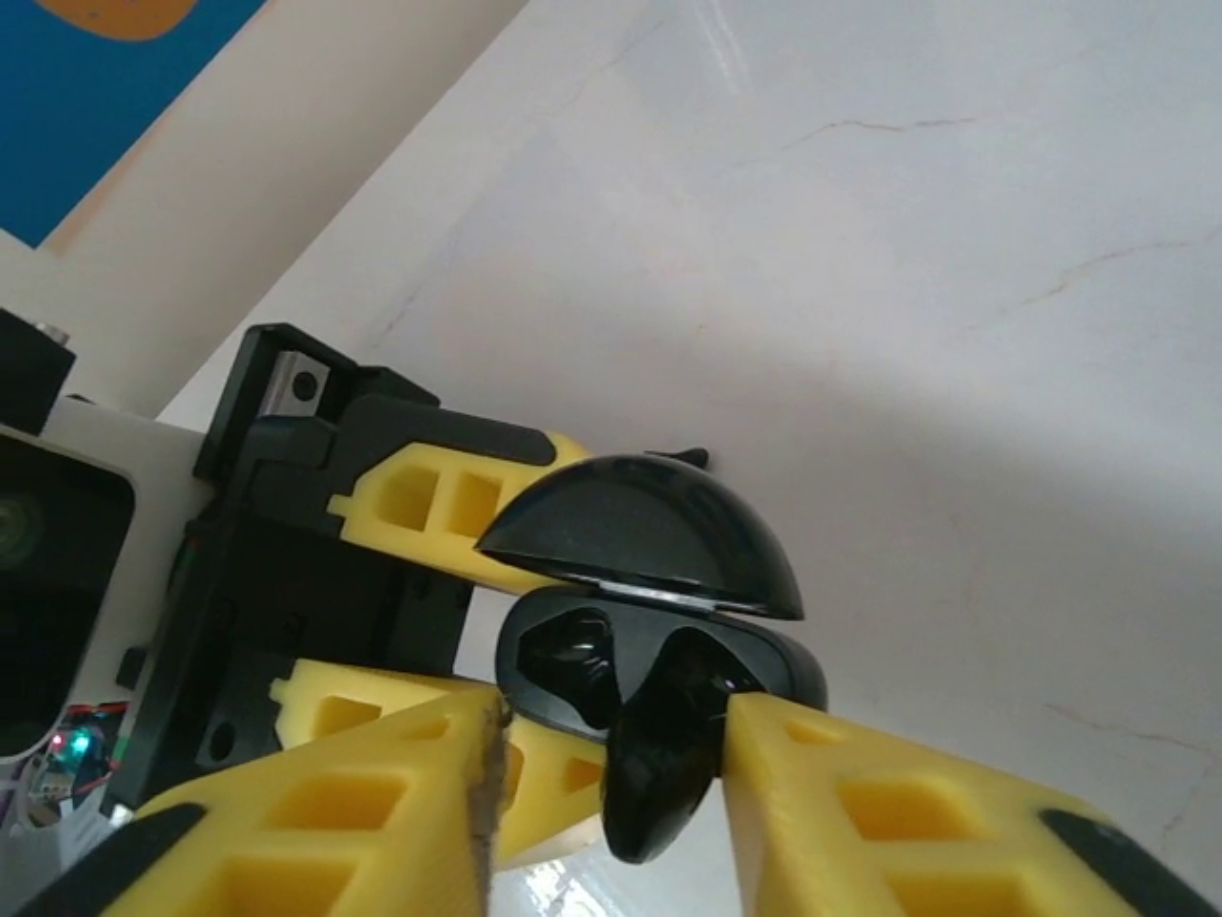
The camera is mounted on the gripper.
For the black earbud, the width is 0.5 in.
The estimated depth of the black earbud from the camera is 3.4 in.
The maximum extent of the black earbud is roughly 1.1 in.
